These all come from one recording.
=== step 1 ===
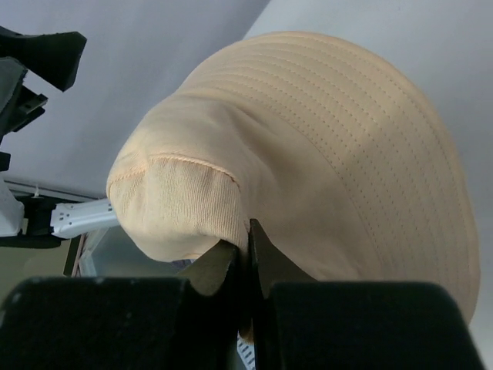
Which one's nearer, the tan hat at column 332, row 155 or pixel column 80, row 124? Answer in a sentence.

The tan hat at column 332, row 155 is nearer.

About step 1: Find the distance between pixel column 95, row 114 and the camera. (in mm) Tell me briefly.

Approximately 726 millimeters.

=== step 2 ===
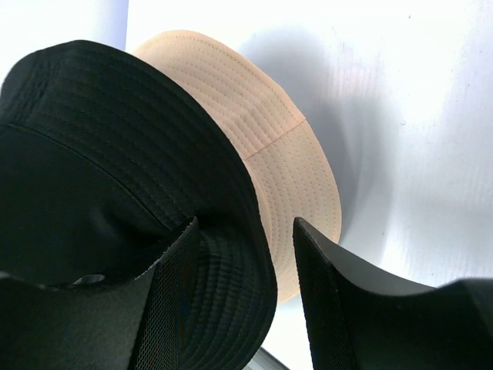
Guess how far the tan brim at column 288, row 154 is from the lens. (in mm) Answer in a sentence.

I'd say 199 millimeters.

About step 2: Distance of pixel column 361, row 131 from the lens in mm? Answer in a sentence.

It's about 248 millimeters away.

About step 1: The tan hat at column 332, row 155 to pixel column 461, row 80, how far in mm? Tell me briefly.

~394 millimeters

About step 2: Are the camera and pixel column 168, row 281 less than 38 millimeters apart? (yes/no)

No.

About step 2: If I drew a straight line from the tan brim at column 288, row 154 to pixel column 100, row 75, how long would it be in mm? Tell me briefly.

About 116 millimeters, straight-line.

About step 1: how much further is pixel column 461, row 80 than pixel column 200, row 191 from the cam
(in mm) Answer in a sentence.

Pixel column 461, row 80 is 314 millimeters farther back.

